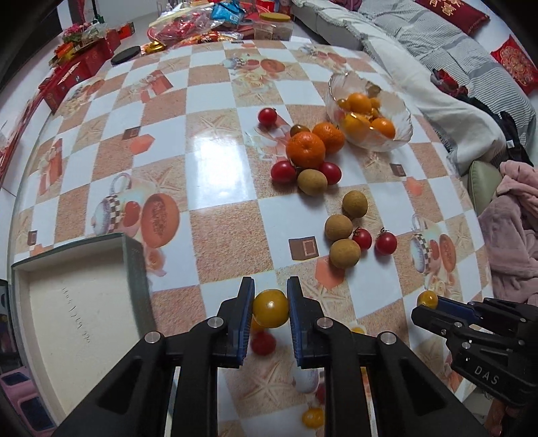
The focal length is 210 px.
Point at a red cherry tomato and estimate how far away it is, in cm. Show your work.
Position in the image: (331, 170)
Opposite edges: (324, 161), (337, 182)
Size in the image = √((337 - 324)² + (182 - 161)²) = 25 px
True size ≈ 2.4 cm
Distance from the camera = focal length × true size / size in the image = 210 × 2.4 / 25 = 20.2 cm
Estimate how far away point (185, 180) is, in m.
0.184
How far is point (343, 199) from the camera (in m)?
0.202
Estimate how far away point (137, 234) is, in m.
0.162
